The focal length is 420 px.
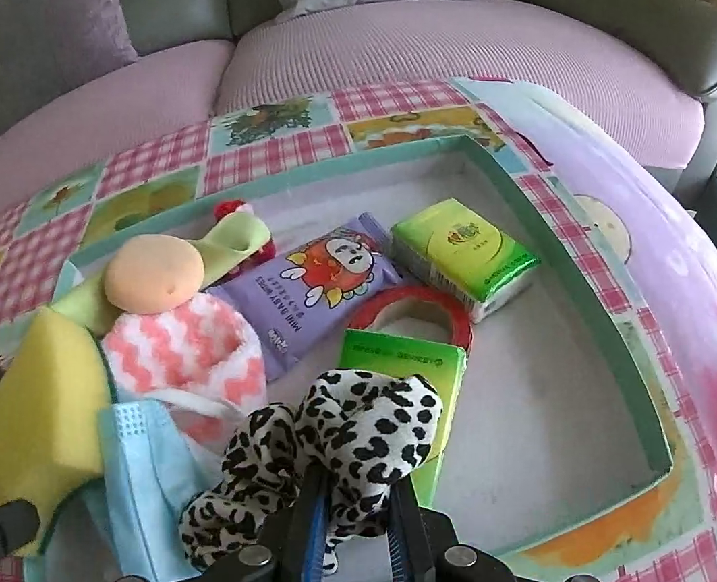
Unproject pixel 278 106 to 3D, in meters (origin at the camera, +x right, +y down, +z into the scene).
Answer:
(-0.079, -0.191, 0.389)

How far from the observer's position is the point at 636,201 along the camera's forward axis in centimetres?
24.9

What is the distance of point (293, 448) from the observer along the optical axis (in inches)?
4.53

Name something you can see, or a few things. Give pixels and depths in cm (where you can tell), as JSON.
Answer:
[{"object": "blue face mask", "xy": [142, 473], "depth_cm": 10.5}, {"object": "leopard-print scrunchie", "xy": [338, 432], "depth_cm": 10.2}, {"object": "pink-white cloth", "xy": [203, 358], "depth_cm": 17.3}, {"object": "teal-rimmed tray", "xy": [581, 270]}, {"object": "peach puff", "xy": [152, 280], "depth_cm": 17.3}]

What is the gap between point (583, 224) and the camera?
0.765 feet

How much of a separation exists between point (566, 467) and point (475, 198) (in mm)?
169

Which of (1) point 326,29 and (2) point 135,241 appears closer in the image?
(2) point 135,241

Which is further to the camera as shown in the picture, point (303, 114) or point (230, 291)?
point (303, 114)

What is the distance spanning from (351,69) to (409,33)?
15.1 centimetres

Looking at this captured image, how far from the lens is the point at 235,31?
0.80 m

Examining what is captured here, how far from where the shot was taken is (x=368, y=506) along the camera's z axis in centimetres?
9.1

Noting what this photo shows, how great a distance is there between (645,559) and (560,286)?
13.7 centimetres

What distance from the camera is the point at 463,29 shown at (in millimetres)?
532

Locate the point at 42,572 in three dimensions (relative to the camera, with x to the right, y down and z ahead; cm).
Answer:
(-15.5, 12.6, 12.0)

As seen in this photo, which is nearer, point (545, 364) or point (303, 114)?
point (545, 364)

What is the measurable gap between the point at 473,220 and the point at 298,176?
0.368 feet

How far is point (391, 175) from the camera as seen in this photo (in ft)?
0.88

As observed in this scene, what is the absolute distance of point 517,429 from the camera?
0.16 meters
